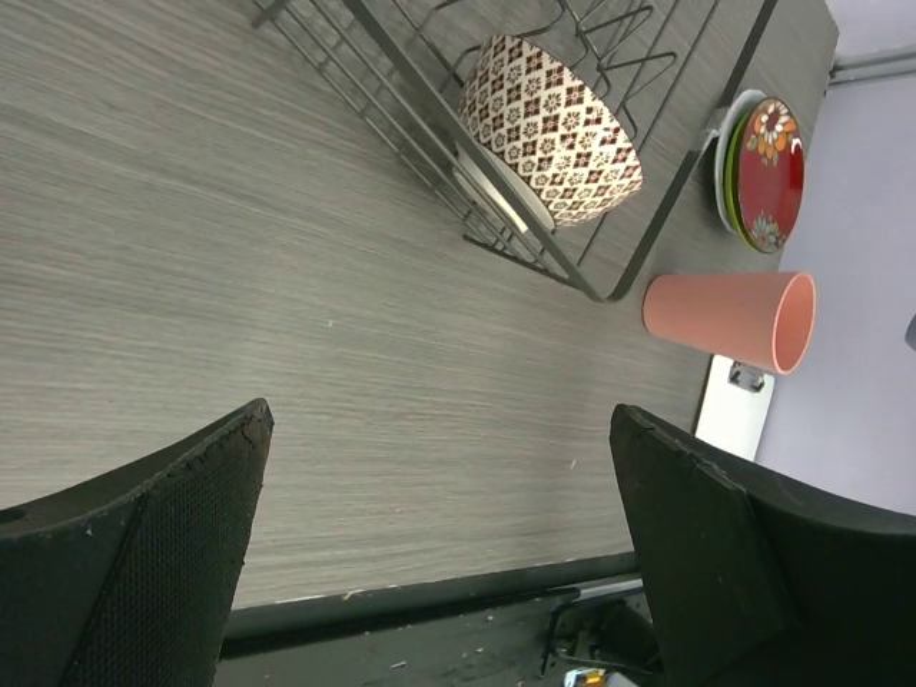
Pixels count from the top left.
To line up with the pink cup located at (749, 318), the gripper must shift right.
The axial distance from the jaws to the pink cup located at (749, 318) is 8.9 in.
